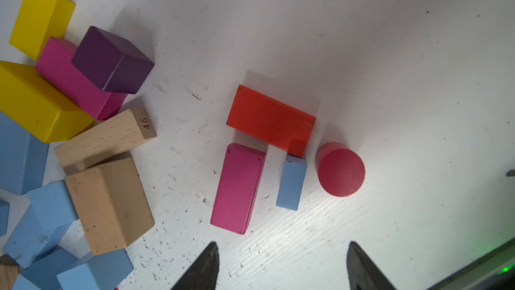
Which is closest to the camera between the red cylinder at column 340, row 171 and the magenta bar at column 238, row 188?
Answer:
The red cylinder.
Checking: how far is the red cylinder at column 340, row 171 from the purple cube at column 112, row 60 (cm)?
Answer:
Around 16.3 cm.
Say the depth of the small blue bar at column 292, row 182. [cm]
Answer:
Around 13.1 cm.
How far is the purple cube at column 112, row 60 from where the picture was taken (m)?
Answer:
Around 0.133 m.
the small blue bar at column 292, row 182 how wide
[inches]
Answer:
Around 0.6 in.
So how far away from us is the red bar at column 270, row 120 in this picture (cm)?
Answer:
Around 14.3 cm.
